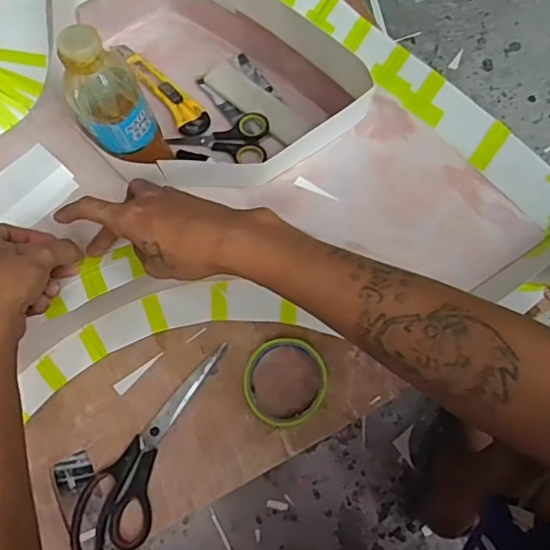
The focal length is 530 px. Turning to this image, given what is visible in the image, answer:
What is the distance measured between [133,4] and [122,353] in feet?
1.406

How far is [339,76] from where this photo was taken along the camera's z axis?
0.515 metres

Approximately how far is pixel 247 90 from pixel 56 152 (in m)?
0.224

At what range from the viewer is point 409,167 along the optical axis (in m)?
0.493

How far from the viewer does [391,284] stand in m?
0.331

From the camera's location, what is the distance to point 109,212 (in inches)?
15.95

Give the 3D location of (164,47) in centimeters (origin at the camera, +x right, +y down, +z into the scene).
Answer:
(-13.9, -29.0, 65.4)

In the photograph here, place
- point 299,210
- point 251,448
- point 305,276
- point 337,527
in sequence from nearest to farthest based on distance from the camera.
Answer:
point 305,276 → point 299,210 → point 251,448 → point 337,527

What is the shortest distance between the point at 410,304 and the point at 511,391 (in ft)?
0.239

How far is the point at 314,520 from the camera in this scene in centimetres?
76.1

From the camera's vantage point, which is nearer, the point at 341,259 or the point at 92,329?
the point at 341,259

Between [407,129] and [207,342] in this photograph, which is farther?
[207,342]

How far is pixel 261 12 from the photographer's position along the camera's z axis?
54.1 cm

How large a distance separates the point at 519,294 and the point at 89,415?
0.486 metres

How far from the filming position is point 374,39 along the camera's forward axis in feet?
1.673

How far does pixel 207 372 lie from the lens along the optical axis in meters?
0.589

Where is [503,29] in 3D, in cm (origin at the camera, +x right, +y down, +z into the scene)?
(43.8, -47.1, 96.6)

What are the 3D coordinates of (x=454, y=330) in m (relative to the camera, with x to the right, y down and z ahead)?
(0.105, 0.031, 0.309)

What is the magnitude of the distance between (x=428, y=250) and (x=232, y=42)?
356 millimetres

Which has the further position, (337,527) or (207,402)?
(337,527)

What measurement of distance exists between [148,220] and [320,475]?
20.73 inches

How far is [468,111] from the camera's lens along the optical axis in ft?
1.561

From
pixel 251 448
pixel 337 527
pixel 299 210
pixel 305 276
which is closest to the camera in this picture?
pixel 305 276
